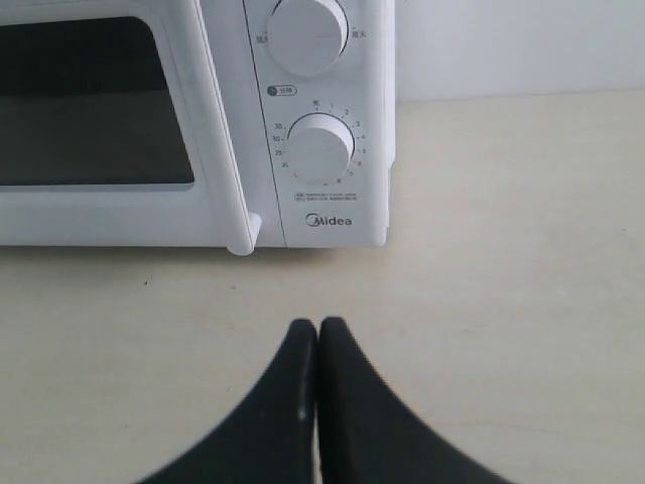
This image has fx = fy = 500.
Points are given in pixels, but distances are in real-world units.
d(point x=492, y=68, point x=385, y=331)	408 millimeters
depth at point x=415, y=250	412 millimeters
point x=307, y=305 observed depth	374 millimeters
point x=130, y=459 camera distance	291 millimeters
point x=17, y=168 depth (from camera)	403 millimeters
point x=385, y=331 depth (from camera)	346 millimeters
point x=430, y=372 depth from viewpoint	315 millimeters
